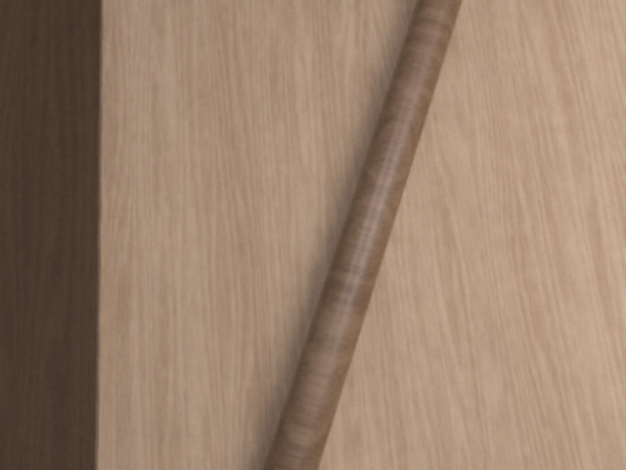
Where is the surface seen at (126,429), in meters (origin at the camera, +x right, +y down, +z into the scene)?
(-0.092, 0.096, 0.439)

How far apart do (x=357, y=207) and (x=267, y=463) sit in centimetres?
13.5

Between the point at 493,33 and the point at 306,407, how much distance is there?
24.9 centimetres

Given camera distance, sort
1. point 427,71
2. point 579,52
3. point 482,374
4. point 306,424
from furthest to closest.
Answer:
1. point 579,52
2. point 427,71
3. point 482,374
4. point 306,424

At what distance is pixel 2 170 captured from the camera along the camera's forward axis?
3.952 ft

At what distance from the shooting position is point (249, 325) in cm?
45.8

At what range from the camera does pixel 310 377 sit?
0.42 metres

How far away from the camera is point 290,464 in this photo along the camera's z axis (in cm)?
40.8

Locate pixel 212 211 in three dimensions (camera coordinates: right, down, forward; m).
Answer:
(-0.054, -0.013, 0.480)

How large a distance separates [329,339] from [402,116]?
128 mm

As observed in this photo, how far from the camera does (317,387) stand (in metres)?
0.42

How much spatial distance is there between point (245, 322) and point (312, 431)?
7.3cm

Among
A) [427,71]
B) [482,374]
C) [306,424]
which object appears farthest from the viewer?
[427,71]

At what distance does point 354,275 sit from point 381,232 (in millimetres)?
28

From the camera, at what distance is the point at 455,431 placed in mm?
438

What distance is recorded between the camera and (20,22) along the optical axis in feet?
4.23

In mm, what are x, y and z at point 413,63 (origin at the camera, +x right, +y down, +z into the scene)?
(55, -94, 483)

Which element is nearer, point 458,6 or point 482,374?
point 482,374

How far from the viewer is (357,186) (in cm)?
46.5

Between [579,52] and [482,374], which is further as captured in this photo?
[579,52]

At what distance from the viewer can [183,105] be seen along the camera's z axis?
0.50m

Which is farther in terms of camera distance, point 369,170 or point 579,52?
point 579,52

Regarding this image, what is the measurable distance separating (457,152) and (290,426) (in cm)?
18.0
